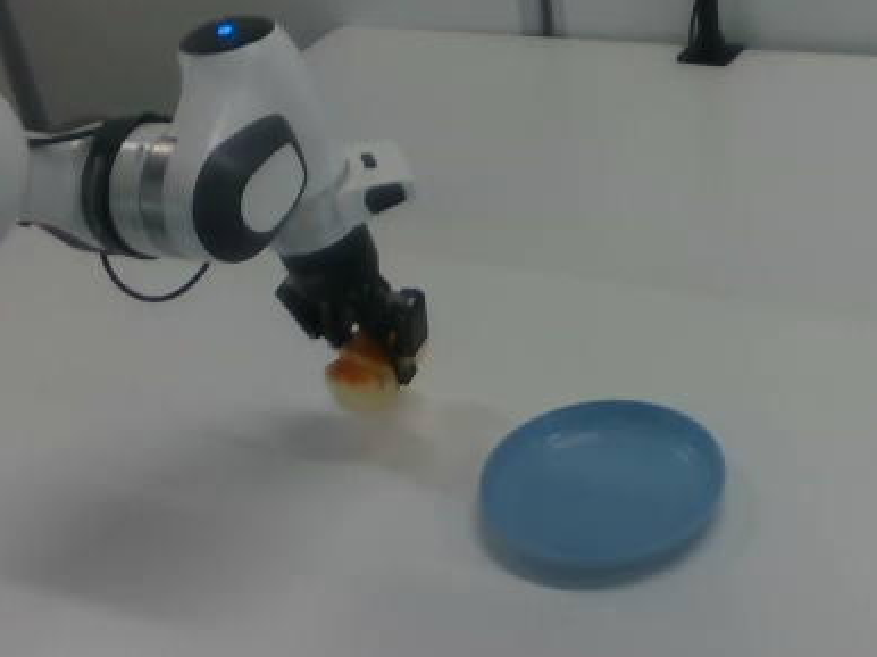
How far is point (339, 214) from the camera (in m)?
1.053
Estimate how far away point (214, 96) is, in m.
0.947
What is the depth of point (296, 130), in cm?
99.7
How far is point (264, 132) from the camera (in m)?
0.956
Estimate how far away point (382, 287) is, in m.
1.128
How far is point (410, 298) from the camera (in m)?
1.119
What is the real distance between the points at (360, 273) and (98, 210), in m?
0.221
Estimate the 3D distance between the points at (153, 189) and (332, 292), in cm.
20.3
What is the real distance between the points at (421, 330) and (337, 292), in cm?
9.0
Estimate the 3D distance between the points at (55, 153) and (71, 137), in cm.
2.5
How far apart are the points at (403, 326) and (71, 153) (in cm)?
29.8
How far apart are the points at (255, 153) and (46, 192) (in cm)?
14.5
